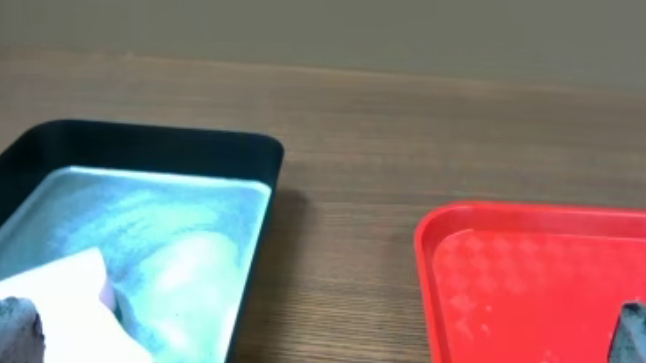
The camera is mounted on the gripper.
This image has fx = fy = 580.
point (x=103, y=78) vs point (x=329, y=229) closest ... Point (x=329, y=229).
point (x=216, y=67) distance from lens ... 0.606 m.
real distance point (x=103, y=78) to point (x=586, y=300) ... 0.477 m.
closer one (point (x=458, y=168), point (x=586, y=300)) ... Point (x=586, y=300).
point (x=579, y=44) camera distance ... 0.585 m.
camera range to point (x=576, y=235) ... 0.394 m.
